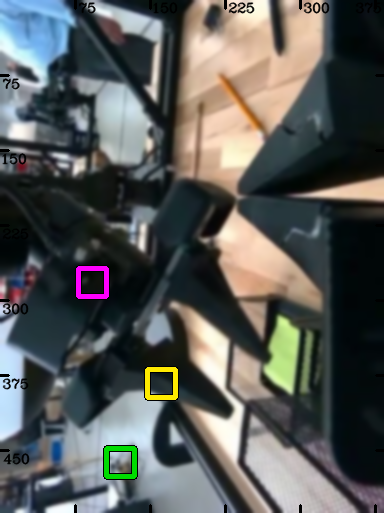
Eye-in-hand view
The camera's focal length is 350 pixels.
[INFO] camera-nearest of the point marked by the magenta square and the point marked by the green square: The point marked by the magenta square
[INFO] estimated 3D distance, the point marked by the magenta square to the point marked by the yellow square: 3in
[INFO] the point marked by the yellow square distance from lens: 10in
